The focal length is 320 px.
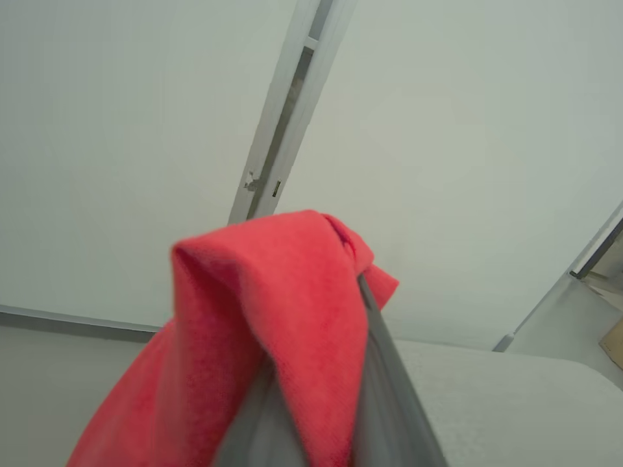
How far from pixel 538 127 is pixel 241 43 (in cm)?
62.8

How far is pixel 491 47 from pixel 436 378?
60.3cm

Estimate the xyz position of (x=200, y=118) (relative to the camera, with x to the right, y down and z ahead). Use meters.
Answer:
(-0.200, -0.209, 0.594)

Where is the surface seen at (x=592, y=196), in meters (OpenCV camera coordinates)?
(0.727, -0.097, 0.791)

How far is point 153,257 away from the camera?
0.685 metres

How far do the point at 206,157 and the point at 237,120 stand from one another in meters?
0.092

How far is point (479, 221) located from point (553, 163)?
209mm

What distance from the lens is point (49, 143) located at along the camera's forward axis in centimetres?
56.2

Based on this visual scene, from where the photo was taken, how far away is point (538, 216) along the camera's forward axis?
79.3 centimetres

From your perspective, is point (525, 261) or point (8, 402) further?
point (525, 261)

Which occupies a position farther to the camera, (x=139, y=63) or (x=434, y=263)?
(x=434, y=263)

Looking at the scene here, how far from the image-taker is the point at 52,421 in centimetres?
58.0

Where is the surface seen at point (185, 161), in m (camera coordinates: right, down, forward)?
(-0.239, -0.137, 0.621)

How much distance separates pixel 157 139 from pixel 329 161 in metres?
0.326

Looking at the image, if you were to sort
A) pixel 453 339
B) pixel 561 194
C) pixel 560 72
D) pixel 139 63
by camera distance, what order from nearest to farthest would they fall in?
pixel 139 63 < pixel 560 72 < pixel 561 194 < pixel 453 339

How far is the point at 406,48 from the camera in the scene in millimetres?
579

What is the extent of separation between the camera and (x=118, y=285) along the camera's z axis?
0.695 m

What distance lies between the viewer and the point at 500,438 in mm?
397

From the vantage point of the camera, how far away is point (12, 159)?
0.560 metres

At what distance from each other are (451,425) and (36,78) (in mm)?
817

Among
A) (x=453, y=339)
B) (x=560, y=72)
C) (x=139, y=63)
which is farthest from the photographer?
(x=453, y=339)

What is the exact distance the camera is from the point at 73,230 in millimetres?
630

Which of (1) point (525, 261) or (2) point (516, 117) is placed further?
(1) point (525, 261)
